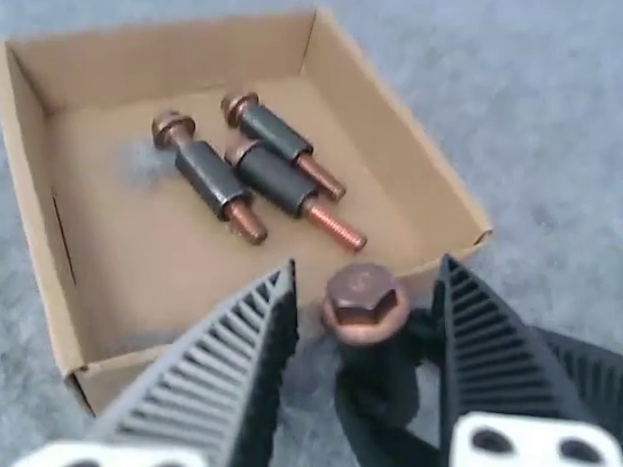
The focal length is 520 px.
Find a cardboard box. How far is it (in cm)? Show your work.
Position in the image: (133, 258)
Edge pixels: (27, 235), (395, 99)
Span in pixels = sqrt((395 - 27)**2 + (235 - 99)**2) = 392 px
Physical span ~ 15.9 cm
Depth = focal length * physical span / span in pixels = 520 * 15.9 / 392 = 21.1 cm
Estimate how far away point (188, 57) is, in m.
0.26
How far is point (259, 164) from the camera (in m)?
0.23
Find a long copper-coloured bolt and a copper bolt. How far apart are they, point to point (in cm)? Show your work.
Long copper-coloured bolt: pixel (243, 111), depth ~ 24.9 cm
Copper bolt: pixel (365, 306), depth ~ 12.2 cm
Difference across the image ~ 8.9 cm
Depth difference = 24.9 - 12.2 = 12.7 cm
Distance = sqrt(difference across the image**2 + depth difference**2) = sqrt(8.9**2 + 12.7**2) = 15.5 cm
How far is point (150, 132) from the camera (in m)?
0.25
